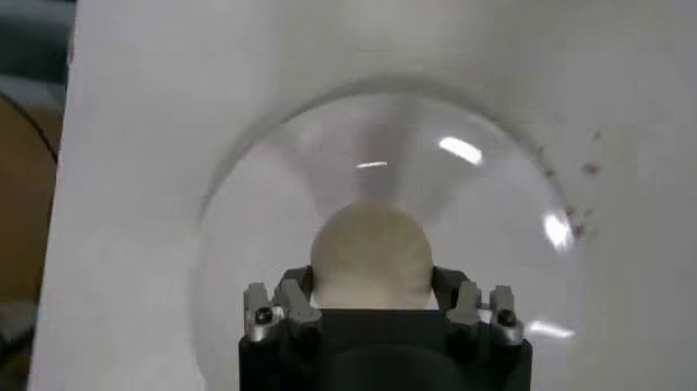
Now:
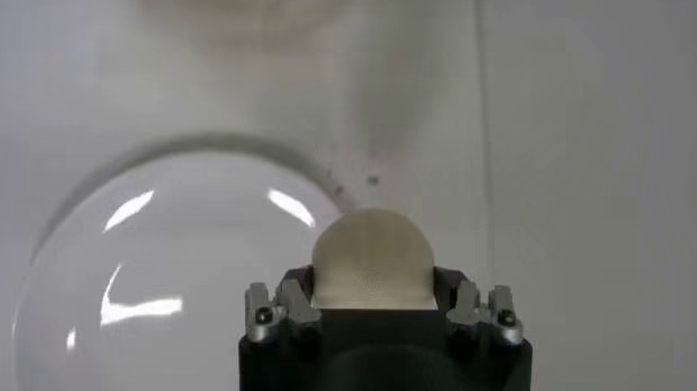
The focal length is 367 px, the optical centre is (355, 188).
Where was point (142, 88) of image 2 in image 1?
[350, 17]
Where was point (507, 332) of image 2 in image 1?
on the gripper
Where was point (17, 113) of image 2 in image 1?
[221, 20]
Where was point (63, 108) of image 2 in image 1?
[265, 24]
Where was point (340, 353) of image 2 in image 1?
on the gripper
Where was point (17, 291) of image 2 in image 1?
[185, 210]
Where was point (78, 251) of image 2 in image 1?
[252, 186]
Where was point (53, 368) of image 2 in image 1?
[205, 298]
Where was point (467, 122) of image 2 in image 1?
out of view
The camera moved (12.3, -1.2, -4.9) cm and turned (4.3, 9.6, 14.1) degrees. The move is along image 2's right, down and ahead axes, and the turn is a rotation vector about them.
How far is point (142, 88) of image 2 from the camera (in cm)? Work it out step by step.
Match in image 1: (350, 17)
Lens distortion: small
Corrected for the turn = (350, 17) rotated by (-4.3, -9.6, -14.1) degrees = (251, 59)
Parallax in x = 251 − 142 = 109 px
Pixels from centre = 251 − 355 = -104 px
Depth = (focal length × move right − pixels from centre × move ahead) ÷ parallax = (367 × 12.3 − (-104) × (-4.9)) ÷ 109 = (4514.1 − 509.6) ÷ 109 = 4004.5 ÷ 109 = 36.7 cm
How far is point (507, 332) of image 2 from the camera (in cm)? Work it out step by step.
Match in image 1: it moves with the camera, so can't triangulate
Depth ≈ 14.7 cm
